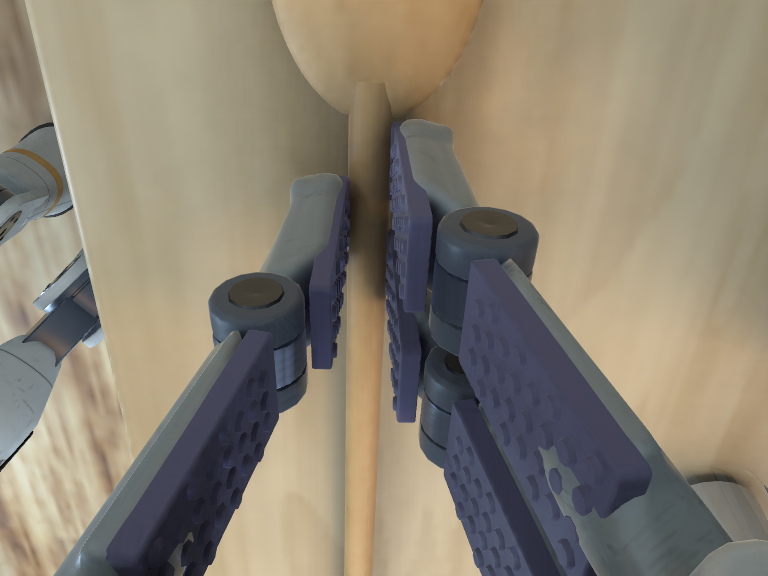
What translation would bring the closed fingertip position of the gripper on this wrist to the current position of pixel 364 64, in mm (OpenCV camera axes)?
(-1, -36, -8)

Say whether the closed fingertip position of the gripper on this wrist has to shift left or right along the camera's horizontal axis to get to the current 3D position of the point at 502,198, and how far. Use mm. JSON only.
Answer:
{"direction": "right", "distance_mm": 34}

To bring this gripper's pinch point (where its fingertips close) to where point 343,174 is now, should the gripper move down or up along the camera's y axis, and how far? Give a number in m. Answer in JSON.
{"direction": "up", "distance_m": 0.020}

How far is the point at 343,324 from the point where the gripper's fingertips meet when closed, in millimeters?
52

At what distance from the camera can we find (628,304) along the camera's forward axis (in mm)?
175

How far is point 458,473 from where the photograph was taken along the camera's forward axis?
0.097 metres

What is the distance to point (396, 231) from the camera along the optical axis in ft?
0.399

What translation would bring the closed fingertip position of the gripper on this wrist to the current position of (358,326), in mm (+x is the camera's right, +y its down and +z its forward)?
(-3, 19, 25)

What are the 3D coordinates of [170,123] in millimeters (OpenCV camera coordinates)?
(-52, -40, 148)

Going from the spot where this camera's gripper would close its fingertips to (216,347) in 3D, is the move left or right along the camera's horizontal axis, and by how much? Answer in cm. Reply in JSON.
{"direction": "left", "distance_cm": 2.2}

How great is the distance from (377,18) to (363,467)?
4.86 inches

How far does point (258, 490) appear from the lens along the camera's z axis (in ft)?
0.695

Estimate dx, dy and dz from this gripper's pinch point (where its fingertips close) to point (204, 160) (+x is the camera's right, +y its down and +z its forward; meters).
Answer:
(-0.042, -0.023, 0.023)

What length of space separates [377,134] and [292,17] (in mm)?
28

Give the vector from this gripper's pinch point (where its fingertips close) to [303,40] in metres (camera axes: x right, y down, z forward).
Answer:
(-0.013, -0.041, -0.008)

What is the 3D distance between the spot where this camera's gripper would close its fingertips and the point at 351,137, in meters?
0.024

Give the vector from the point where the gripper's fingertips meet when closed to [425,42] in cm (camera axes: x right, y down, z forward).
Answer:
(1.1, -3.9, -1.1)

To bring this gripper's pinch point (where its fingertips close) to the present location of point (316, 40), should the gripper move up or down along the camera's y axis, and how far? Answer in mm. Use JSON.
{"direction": "up", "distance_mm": 40}

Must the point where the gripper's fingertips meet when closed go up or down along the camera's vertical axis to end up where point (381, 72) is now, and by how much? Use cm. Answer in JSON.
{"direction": "up", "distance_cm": 3.5}
